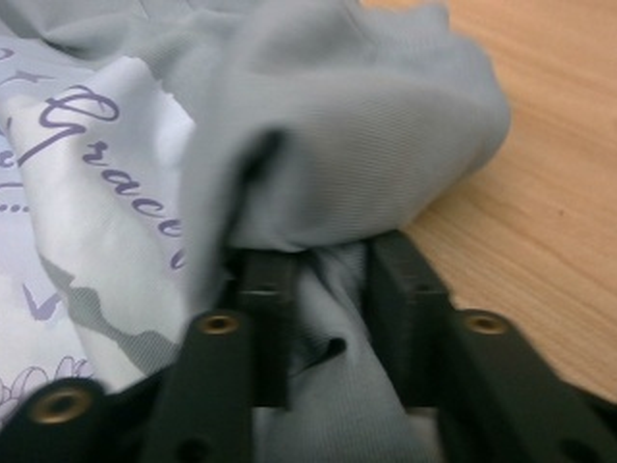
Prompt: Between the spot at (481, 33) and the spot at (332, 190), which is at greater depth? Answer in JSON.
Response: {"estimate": "spot at (481, 33)"}

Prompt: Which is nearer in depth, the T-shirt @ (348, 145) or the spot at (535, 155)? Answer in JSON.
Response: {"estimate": "T-shirt @ (348, 145)"}

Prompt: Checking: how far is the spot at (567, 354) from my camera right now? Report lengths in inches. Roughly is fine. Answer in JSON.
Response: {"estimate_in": 5}

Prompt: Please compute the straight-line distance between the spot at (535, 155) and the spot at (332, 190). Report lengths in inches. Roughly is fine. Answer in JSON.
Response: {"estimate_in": 4}

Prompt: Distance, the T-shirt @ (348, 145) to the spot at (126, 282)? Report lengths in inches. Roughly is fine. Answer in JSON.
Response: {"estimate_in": 2}

